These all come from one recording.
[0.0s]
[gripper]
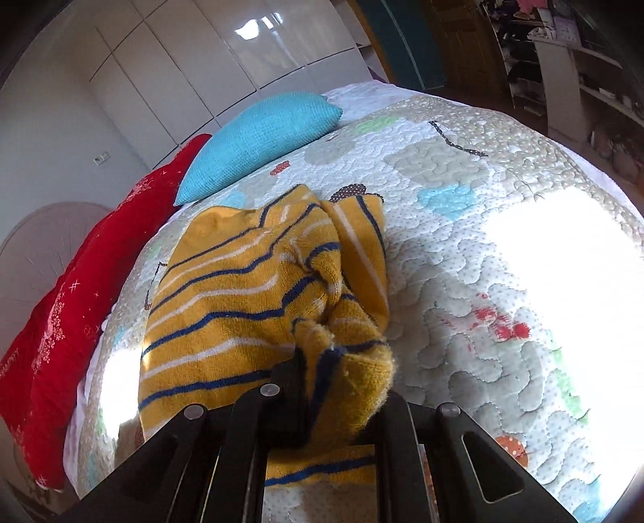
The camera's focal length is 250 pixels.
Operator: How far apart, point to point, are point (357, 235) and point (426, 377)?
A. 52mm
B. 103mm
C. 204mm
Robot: B. 103mm
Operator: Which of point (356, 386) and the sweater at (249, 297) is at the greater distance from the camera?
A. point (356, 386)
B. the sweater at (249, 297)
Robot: B. the sweater at (249, 297)
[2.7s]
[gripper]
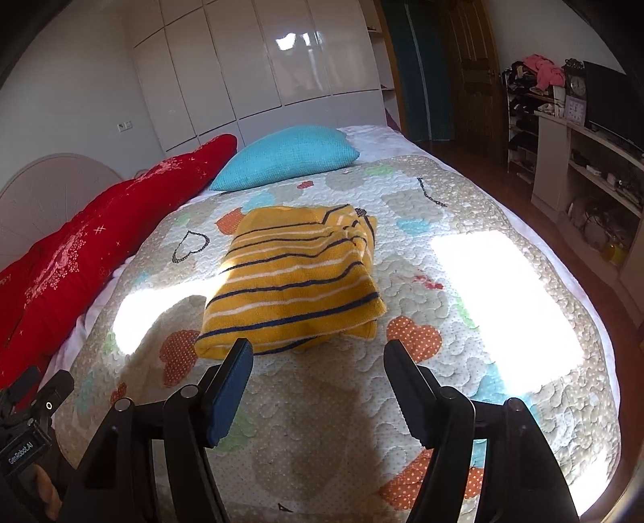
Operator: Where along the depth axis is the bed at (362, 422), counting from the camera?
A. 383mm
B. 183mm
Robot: B. 183mm
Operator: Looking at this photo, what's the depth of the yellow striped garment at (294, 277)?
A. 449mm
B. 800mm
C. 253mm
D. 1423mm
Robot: C. 253mm
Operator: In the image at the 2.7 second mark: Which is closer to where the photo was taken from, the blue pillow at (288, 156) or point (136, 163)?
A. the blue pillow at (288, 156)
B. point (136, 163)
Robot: A. the blue pillow at (288, 156)
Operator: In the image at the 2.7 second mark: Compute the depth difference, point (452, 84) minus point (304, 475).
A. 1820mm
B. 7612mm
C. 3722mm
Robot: A. 1820mm
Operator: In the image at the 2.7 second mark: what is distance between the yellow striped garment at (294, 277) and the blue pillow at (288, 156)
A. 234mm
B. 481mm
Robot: B. 481mm
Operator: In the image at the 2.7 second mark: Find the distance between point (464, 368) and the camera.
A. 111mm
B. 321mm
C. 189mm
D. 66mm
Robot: C. 189mm
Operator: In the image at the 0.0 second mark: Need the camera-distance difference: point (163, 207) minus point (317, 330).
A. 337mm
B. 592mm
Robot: B. 592mm
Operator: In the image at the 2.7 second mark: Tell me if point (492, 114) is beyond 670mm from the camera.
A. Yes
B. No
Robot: A. Yes
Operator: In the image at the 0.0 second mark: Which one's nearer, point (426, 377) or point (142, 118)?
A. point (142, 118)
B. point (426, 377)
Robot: B. point (426, 377)
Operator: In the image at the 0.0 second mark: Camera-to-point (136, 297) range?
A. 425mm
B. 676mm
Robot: A. 425mm
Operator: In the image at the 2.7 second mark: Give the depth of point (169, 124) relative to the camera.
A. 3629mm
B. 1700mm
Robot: B. 1700mm
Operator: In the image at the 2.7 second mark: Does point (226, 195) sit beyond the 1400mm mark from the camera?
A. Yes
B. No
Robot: B. No
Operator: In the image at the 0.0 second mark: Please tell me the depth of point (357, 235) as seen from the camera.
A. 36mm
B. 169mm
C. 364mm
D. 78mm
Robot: B. 169mm
